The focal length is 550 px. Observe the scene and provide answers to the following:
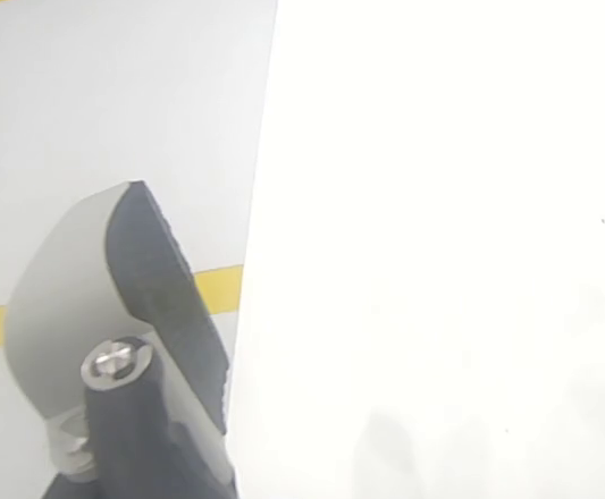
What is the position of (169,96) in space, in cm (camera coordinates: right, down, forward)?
(-33.7, -39.4, 148.4)

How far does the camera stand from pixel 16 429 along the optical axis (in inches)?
43.94

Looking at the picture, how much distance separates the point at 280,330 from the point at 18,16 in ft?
7.16

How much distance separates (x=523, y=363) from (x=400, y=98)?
16.9cm

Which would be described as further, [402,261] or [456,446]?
[402,261]

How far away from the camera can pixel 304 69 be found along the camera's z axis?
352 mm

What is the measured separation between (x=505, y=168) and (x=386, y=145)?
0.07 m

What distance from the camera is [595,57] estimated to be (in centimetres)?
26.9

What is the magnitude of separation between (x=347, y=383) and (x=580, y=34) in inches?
9.16

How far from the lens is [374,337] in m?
0.25

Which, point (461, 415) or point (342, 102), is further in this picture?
point (342, 102)

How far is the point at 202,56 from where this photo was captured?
1.52 meters

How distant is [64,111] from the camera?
1.62 m

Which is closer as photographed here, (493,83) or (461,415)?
(461,415)

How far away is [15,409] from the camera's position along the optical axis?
1.14 m

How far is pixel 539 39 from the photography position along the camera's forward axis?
0.29 metres

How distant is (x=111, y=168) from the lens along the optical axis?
55.53 inches

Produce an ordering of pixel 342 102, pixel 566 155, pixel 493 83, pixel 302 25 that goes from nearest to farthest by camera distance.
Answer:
pixel 566 155 → pixel 493 83 → pixel 342 102 → pixel 302 25

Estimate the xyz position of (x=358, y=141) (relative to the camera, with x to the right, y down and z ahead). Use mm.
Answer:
(31, -61, 307)

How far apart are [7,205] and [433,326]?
1.47 m

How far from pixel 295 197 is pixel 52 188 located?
4.255 ft

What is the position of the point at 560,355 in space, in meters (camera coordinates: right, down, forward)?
(0.105, 0.045, 0.211)

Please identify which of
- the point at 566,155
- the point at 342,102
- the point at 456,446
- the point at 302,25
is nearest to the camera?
the point at 456,446
